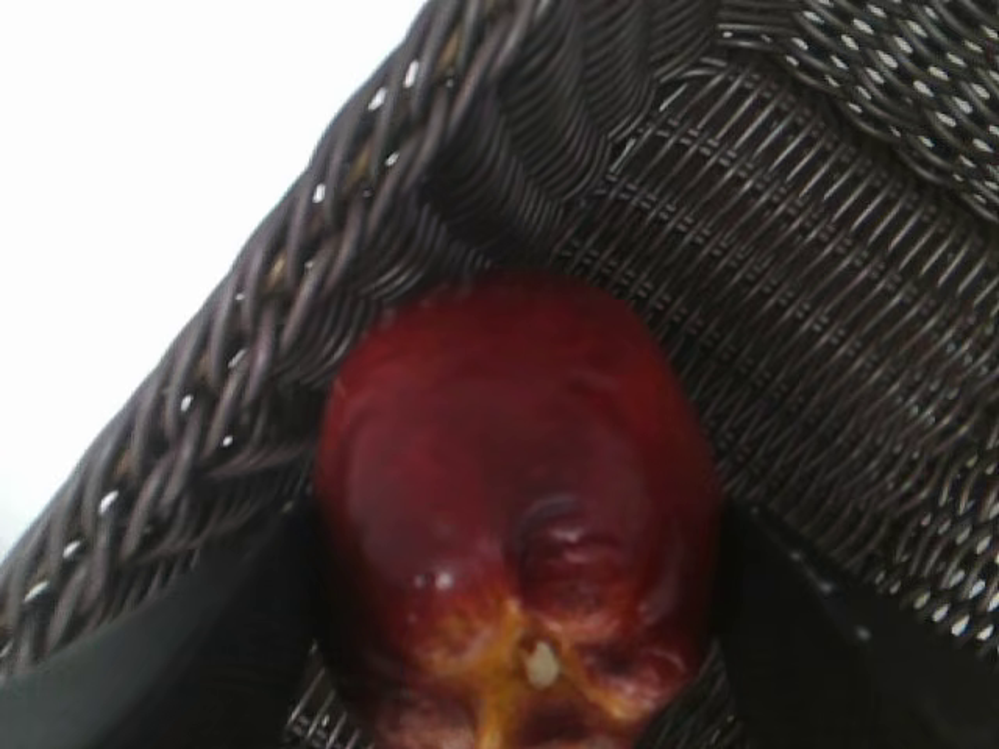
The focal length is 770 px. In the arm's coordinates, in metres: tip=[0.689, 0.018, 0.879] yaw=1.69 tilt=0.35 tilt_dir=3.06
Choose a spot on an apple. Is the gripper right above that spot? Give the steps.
Apple: pixel (515, 484)
Where the gripper would land: (514, 551)
Error right in the image ≈ -0.002 m
Error up in the image ≈ 0.015 m
Image right, in the arm's axes = (cos(yaw), sin(yaw)) = (cos(1.69), sin(1.69)) = (-0.119, 0.993)
Image up, in the arm's axes = (-sin(yaw), cos(yaw)) = (-0.993, -0.119)
Move = error right × image right + error up × image up = -0.002 × (-0.119, 0.993) + 0.015 × (-0.993, -0.119) = (-0.015, -0.004) m
Goal = tip + move = (0.689, 0.018) + (-0.015, -0.004) = (0.674, 0.014) m
Distance to move = √((-0.015)² + (-0.004)²) = 0.016 m
Lined up (within 0.02 m)? 0.016 < 0.02, so yes
